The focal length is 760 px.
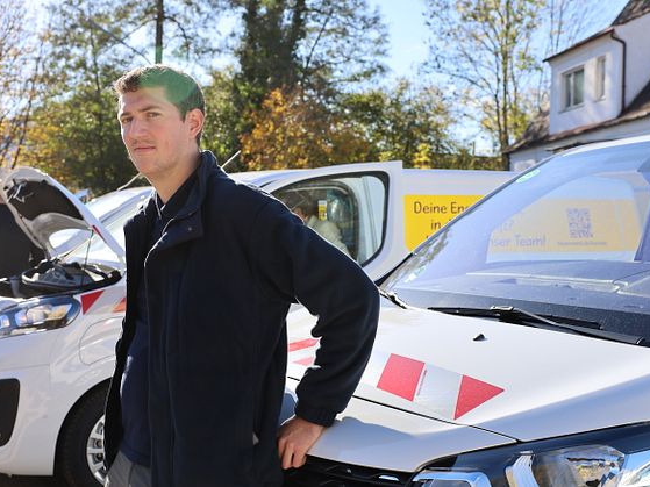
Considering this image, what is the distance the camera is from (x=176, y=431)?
1784mm

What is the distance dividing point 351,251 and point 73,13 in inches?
993

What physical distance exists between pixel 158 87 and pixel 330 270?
66 cm

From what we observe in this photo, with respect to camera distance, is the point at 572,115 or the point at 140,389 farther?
the point at 572,115

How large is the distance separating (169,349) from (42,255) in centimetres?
458

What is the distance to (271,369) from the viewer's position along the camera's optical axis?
1.84 m

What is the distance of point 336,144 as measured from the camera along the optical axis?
22283 mm

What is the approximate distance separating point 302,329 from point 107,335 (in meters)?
1.89

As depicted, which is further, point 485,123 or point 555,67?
point 485,123

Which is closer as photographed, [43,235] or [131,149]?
[131,149]

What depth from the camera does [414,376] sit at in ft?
6.36

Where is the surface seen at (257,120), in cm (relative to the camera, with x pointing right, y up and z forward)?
(-215, 393, 2428)

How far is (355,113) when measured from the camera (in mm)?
27931

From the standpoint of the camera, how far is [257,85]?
26817mm

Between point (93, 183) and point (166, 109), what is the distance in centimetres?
2758

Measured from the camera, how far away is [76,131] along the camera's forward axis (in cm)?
2797

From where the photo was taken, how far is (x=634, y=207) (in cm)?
321

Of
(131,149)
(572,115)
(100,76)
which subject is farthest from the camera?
(100,76)

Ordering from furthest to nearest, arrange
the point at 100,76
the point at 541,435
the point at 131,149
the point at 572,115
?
the point at 100,76 → the point at 572,115 → the point at 131,149 → the point at 541,435

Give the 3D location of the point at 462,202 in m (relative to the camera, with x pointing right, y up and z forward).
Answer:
(1.01, 0.30, 5.55)

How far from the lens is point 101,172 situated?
28.4 metres

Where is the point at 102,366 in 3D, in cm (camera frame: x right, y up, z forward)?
(-117, -65, 406)

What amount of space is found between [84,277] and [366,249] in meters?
1.86
